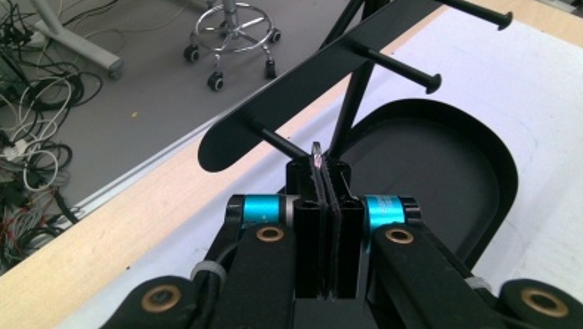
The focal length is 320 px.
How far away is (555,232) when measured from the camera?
0.976 ft

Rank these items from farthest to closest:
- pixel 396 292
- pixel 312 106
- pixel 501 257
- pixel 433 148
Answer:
1. pixel 312 106
2. pixel 433 148
3. pixel 501 257
4. pixel 396 292

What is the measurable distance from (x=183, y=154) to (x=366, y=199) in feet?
0.98

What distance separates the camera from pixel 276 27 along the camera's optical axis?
1.51 m

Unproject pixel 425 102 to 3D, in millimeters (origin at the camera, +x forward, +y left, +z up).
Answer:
(346, -143, 66)

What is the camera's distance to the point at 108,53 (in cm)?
130.9

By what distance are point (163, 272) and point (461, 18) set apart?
520mm

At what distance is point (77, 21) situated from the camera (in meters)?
1.53

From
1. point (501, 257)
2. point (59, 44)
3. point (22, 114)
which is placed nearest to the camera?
point (501, 257)

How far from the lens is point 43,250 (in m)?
0.29

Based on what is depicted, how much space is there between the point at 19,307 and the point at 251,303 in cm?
32.7

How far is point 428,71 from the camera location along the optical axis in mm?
414

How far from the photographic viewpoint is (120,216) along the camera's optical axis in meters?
0.31

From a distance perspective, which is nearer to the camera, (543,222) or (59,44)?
(543,222)

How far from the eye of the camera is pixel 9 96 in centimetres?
123.7

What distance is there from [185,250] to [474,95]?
0.37 meters

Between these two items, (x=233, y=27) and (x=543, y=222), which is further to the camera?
(x=233, y=27)

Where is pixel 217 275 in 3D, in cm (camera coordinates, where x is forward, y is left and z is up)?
(6.8, 1.6, -2.4)

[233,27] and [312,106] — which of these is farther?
[233,27]

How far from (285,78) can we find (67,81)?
1526 millimetres

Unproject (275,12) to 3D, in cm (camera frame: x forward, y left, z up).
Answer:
(157.3, 8.1, 74.5)

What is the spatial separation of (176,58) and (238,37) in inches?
11.70

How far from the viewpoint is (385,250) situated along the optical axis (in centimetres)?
6.7
